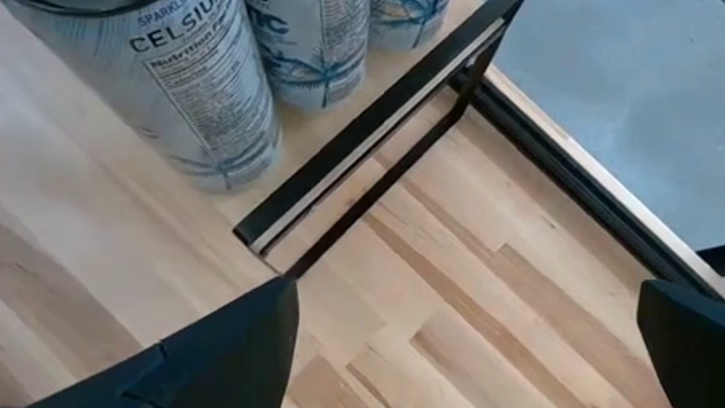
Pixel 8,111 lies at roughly 17 inches from the camera.
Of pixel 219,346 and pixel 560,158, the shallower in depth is pixel 219,346.
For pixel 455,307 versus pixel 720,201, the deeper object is pixel 720,201.
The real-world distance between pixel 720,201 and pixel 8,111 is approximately 62 inches.
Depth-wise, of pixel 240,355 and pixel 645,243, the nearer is pixel 240,355.
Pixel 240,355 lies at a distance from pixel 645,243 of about 16 inches.
